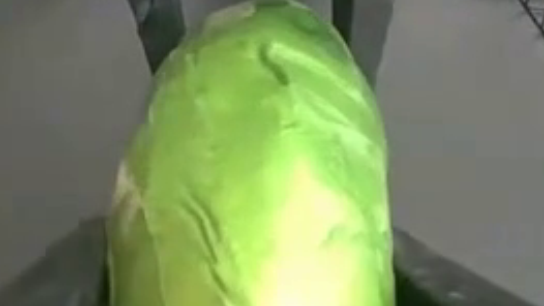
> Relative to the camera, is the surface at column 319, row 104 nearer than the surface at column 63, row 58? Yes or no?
yes
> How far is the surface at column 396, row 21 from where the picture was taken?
approximately 48 cm
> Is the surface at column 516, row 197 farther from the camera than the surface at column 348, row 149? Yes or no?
yes
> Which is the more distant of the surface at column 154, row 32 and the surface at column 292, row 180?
the surface at column 154, row 32
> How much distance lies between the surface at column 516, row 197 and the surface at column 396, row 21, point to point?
approximately 16 cm
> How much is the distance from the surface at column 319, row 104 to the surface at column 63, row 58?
approximately 32 cm
